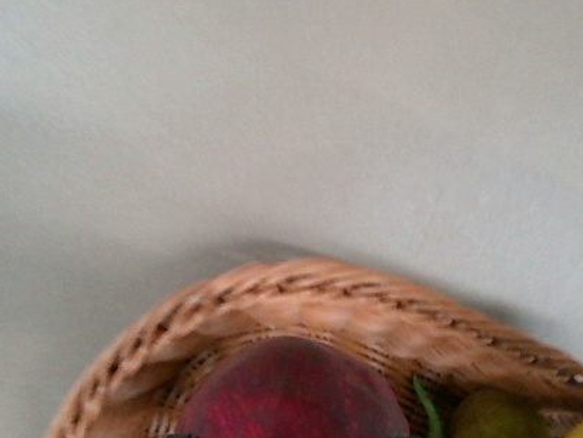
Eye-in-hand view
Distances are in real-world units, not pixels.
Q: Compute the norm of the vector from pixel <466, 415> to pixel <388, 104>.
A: Approx. 0.169 metres
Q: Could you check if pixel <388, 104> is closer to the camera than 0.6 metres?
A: Yep
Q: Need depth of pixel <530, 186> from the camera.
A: Approx. 0.311 metres
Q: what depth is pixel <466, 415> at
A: Approx. 0.265 metres
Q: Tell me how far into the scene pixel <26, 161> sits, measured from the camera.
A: Approx. 0.294 metres
